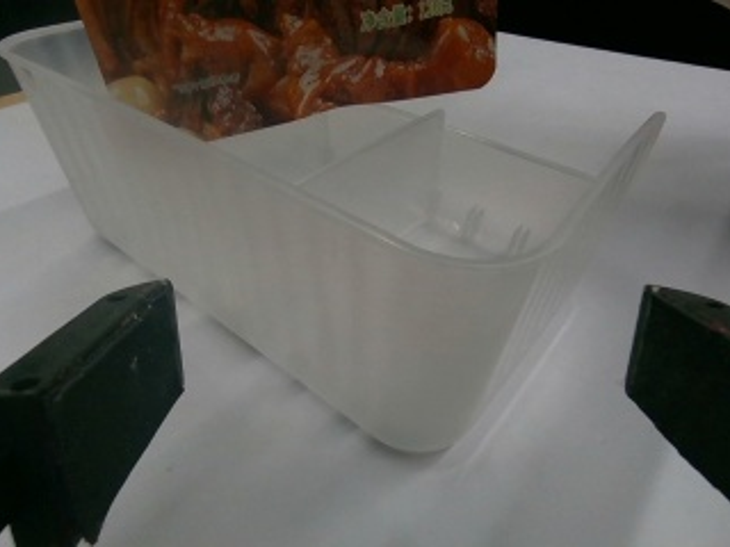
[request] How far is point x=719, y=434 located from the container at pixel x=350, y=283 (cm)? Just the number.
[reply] 8.2
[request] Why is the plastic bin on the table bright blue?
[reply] It isn't blue; it's translucent whitish.
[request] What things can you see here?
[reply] A divided plastic bin, a food package, a white surface and two dark gripper fingers.
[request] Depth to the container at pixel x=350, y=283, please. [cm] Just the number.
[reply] 12.9
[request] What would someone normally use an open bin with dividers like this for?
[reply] Storing and organizing small items.
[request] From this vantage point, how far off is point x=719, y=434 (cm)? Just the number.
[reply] 7.5
